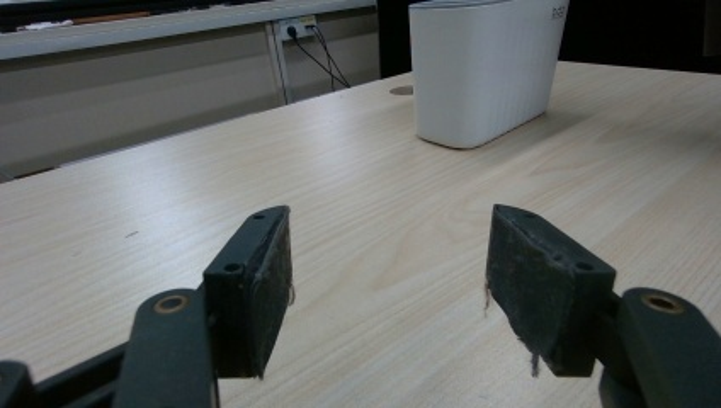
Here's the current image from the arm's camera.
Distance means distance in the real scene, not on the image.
the spot at (563, 228) ↔ the spot at (645, 109) distance:
25 cm
the spot at (645, 109) depth value:
36 cm
measured depth of the spot at (563, 228):
21 cm
nearest to cam (the spot at (524, 102)|the spot at (288, 118)):
The spot at (524, 102)
the spot at (160, 124) depth estimate:
142 cm
measured depth of the spot at (306, 294):
18 cm
